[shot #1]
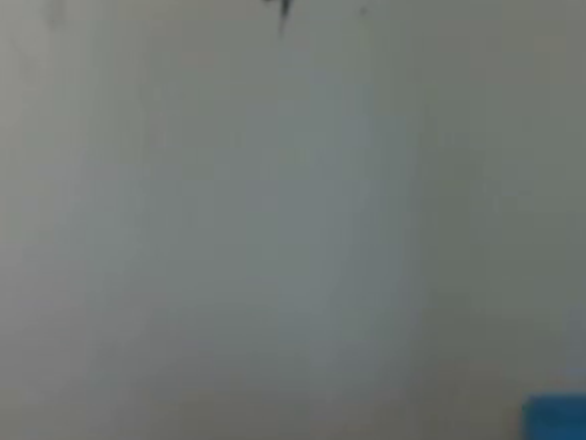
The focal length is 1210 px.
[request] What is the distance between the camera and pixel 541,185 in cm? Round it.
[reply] about 14 cm
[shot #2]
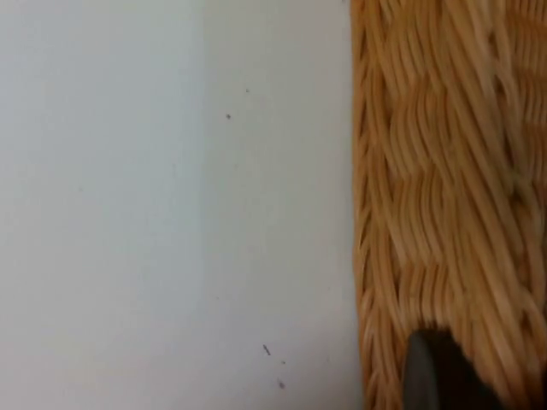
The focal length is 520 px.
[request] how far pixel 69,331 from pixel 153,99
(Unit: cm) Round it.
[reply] about 7 cm
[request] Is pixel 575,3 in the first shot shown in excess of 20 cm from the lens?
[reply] no
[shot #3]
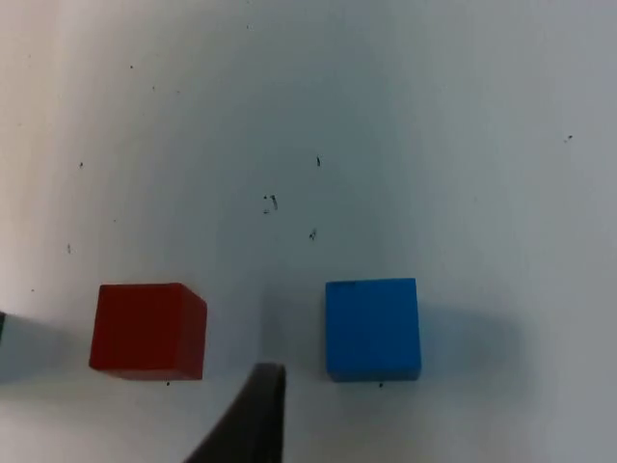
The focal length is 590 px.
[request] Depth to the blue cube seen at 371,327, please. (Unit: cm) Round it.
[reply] about 32 cm
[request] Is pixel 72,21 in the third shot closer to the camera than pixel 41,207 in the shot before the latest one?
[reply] no
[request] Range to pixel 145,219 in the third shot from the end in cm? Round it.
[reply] about 15 cm
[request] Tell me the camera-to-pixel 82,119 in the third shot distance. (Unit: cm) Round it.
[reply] about 46 cm
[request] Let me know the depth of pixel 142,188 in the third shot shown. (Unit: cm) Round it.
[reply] about 43 cm
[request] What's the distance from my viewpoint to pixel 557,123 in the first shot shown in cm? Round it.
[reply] about 14 cm
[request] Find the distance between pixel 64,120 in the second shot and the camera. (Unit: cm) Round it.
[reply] about 14 cm
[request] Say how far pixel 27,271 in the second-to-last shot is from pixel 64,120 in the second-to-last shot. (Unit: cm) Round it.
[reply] about 4 cm
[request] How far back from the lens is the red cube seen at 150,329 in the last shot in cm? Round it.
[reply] about 33 cm
